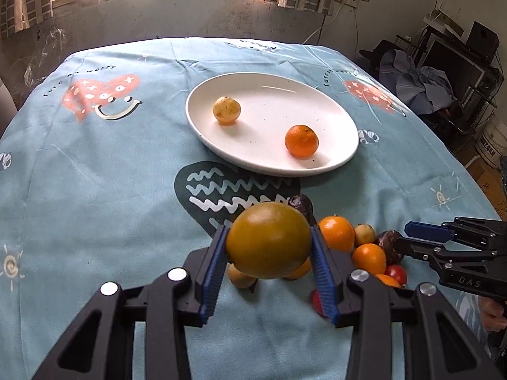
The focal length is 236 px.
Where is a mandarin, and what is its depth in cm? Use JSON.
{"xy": [301, 140], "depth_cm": 28.7}
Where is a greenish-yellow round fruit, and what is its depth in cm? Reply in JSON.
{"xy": [268, 240], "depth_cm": 9.6}
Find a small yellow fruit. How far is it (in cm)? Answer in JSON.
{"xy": [226, 110], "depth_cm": 30.4}
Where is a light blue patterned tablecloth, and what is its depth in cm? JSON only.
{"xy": [76, 195], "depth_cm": 19.1}
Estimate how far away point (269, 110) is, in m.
0.374
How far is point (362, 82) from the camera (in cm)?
54.1
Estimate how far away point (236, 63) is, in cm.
46.0
